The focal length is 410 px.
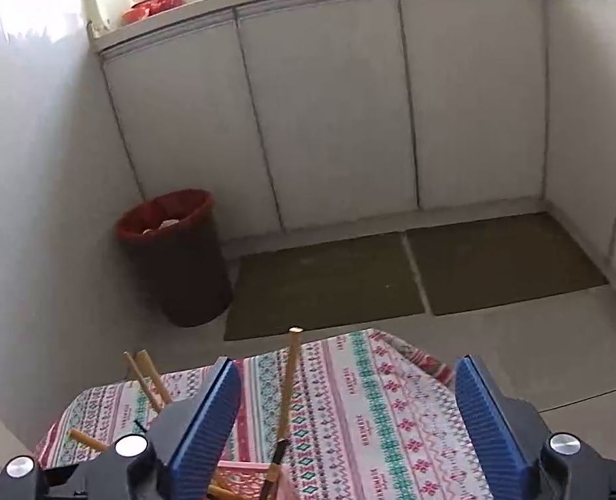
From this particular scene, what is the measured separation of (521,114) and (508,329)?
0.617 metres

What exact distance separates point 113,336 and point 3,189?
47.0 centimetres

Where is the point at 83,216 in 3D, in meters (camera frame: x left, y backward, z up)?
(0.550, -0.897, 0.085)

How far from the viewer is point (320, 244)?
4.326ft

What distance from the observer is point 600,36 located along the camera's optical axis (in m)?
0.646

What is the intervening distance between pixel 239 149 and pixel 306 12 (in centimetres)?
41.7

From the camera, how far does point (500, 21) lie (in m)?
0.882

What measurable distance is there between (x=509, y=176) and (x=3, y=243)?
4.288 ft

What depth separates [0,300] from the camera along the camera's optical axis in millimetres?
595

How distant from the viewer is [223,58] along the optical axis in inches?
38.76

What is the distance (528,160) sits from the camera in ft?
3.585

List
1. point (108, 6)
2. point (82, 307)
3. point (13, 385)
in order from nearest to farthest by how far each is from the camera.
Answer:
1. point (13, 385)
2. point (82, 307)
3. point (108, 6)

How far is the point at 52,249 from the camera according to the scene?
0.768 meters

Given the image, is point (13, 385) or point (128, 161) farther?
point (128, 161)

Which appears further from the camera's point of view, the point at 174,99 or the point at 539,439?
the point at 174,99

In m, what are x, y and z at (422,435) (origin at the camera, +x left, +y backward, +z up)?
(-0.125, -0.414, -0.207)

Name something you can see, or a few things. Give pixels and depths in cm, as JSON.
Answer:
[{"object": "cloth", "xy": [410, 489], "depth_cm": 35.7}]

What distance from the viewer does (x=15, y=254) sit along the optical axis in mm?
652
